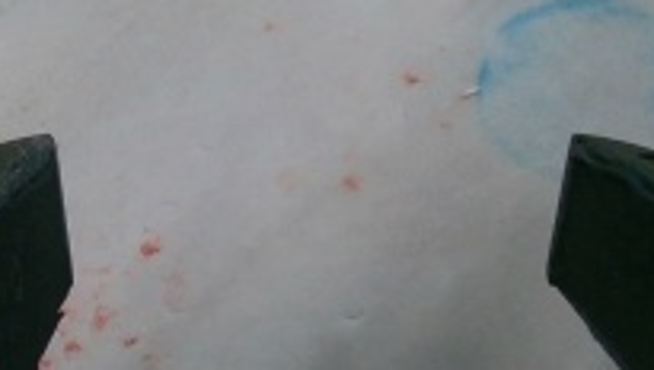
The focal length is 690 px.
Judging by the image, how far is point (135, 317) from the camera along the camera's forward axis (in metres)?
0.140

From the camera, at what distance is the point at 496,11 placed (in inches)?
6.48

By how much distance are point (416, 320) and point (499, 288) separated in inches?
0.63

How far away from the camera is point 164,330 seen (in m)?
0.137

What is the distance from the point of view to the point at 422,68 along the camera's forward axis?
16.0 cm

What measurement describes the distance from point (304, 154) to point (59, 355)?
6.7 cm

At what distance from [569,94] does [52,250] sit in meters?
0.106

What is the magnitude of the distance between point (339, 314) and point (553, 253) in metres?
0.041

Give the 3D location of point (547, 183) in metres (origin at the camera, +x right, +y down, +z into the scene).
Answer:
(0.042, 0.000, 0.138)

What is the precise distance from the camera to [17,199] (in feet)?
0.290

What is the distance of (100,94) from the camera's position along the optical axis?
177mm

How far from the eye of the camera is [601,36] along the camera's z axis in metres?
0.154

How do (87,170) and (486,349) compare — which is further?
(87,170)

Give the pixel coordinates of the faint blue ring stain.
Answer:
(601, 81)

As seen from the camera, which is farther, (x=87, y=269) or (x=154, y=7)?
(x=154, y=7)

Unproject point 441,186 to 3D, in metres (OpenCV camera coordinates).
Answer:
(0.023, 0.001, 0.142)

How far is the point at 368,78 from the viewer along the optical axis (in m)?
0.162
